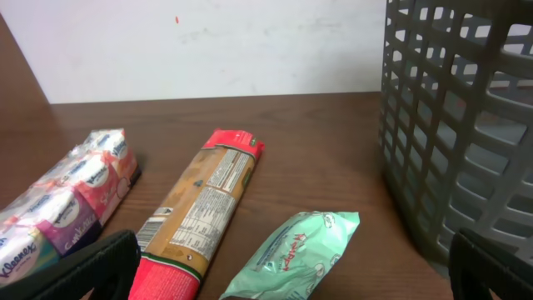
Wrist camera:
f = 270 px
hand lined up w/ the mint-green pouch @ x=296, y=255 to within 1.7 inches?
A: Yes B: No
=> B: No
What is the separation between the fingertips and the tissue multipack @ x=62, y=196?
A: 33.2 inches B: 22.7 inches C: 10.6 inches D: 15.5 inches
=> C: 10.6 inches
lateral delta fingertips to the long red-ended pasta packet @ x=200, y=207
A: left: 2.9 inches B: right: 2.9 inches
=> A: left: 2.9 inches
How far is the long red-ended pasta packet @ x=200, y=207 in front of your fingers, counting only the direction they point?
A: 3.8 inches B: 6.5 inches C: 11.4 inches
=> B: 6.5 inches
what's the forward distance to the mint-green pouch @ x=296, y=255 from the fingertips along the gripper's axis
A: 3.6 inches B: 2.1 inches C: 0.7 inches D: 1.3 inches
=> A: 3.6 inches
